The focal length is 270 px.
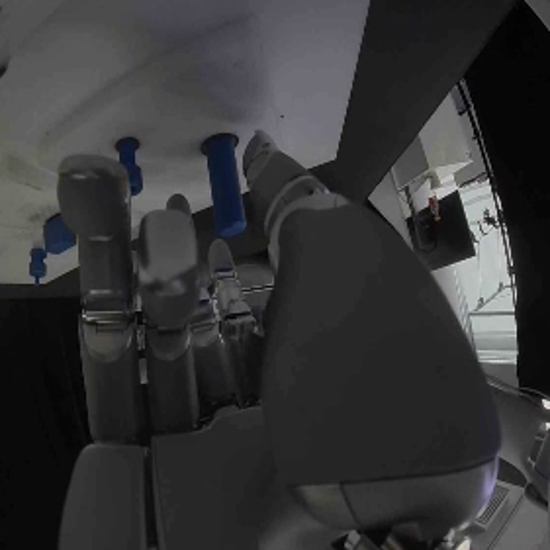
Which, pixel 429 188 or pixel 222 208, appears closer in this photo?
pixel 222 208

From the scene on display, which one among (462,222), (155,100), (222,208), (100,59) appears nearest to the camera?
(100,59)

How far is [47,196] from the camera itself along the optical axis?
0.120 m

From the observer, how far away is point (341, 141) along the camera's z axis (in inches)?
8.08

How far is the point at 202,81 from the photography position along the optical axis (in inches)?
3.69

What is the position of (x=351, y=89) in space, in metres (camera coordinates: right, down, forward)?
(0.046, -0.089, 0.138)

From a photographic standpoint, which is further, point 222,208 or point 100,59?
point 222,208

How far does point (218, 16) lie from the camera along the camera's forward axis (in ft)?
0.231

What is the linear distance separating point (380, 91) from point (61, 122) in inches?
7.06

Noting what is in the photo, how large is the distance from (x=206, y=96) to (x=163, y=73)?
0.025 m

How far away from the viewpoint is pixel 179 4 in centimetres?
6.2

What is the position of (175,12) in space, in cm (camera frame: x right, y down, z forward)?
(-3.3, -6.6, 6.4)

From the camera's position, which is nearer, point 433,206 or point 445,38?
point 445,38

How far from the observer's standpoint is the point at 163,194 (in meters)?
0.179

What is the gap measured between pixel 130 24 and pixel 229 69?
1.70 inches

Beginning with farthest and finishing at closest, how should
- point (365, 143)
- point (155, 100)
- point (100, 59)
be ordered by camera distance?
point (365, 143) → point (155, 100) → point (100, 59)

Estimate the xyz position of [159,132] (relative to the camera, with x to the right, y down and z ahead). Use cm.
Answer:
(-5.6, -5.4, 11.2)

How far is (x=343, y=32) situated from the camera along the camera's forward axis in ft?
0.308

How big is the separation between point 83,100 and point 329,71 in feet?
0.377

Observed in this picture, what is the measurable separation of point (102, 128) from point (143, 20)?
0.155 feet

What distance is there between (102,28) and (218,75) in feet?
0.159

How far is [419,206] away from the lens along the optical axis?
5.610ft

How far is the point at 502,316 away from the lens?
2.900 meters
